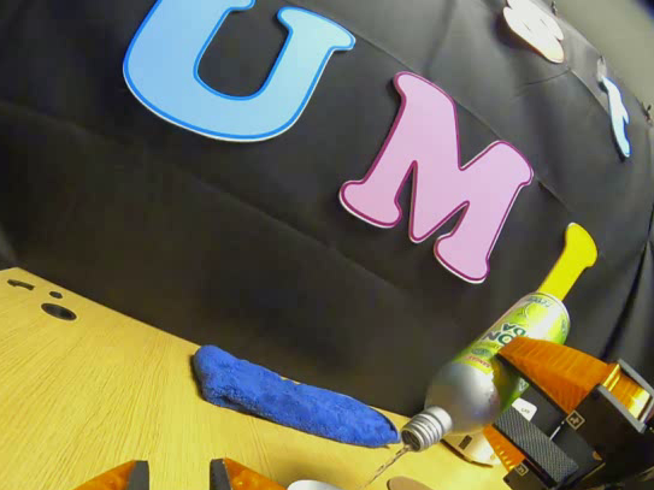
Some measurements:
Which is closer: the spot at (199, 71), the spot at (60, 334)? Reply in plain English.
The spot at (60, 334) is closest.
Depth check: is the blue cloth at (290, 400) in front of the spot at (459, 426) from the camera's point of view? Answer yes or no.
no
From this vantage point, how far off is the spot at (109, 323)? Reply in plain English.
497mm, roughly.
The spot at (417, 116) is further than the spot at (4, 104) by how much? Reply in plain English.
Around 237mm, I think.
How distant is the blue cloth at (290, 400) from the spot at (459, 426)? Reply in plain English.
Somewhere around 285mm.
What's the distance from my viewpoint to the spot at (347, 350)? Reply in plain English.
The spot at (347, 350) sits about 684mm away.
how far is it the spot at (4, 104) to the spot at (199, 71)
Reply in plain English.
It comes to 312mm.
